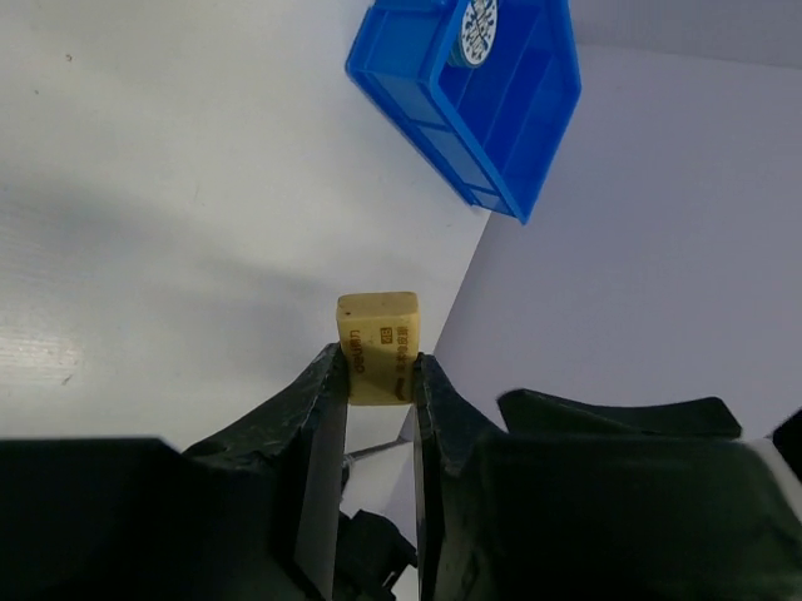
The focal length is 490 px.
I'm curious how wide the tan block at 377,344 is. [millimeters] 21mm
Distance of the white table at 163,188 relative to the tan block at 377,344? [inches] 9.0in
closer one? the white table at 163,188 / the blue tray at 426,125 the white table
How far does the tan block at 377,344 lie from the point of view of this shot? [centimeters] 13.6cm
